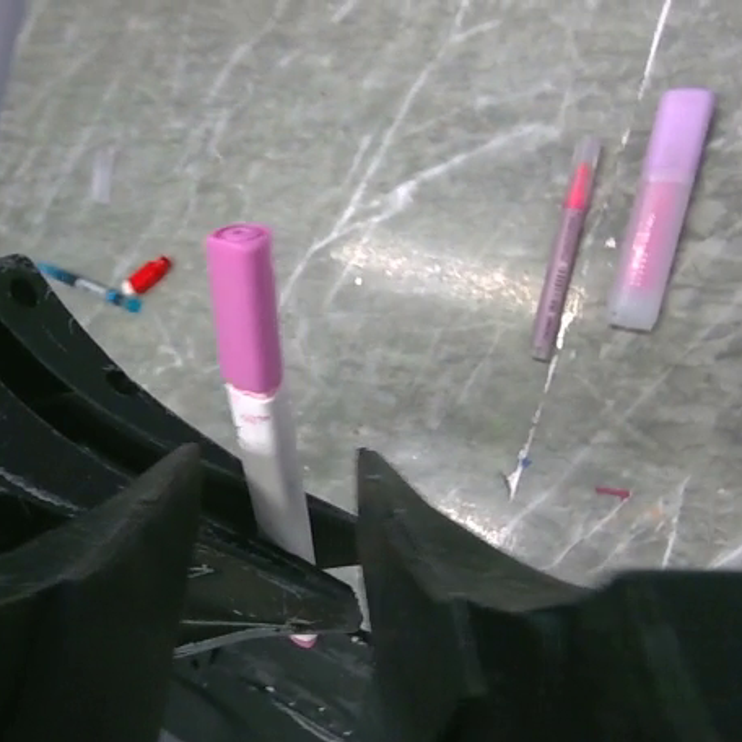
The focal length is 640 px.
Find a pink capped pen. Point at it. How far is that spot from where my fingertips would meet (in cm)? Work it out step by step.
Where the fingertips would meet: pixel (273, 466), depth ≈ 14.9 cm
Pink capped pen: pixel (659, 213), depth ≈ 31.1 cm
Forward = object depth - fingertip depth = 31.1 - 14.9 = 16.2 cm
Right of the fingertips ≈ 18.4 cm
Down from the fingertips ≈ -10.3 cm
Total distance = √(forward² + right² + down²) = √(16.2² + 18.4² + (-10.3)²) = 26.6 cm
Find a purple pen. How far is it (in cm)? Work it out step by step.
Position in the image: (562, 244)
Opposite edges: (538, 360), (592, 139)
Span in pixels = √((592 - 538)² + (360 - 139)²) = 228 px
Actual span ≈ 12.1 cm
Distance from the camera = focal length × actual span / span in pixels = 640 × 12.1 / 228 = 34.0 cm
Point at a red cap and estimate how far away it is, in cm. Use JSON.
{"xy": [150, 274], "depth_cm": 46.5}
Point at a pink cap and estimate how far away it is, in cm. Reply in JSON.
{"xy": [244, 311], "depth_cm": 11.9}
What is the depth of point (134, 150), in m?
0.49
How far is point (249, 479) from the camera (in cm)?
14.9
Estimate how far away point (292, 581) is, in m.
0.15
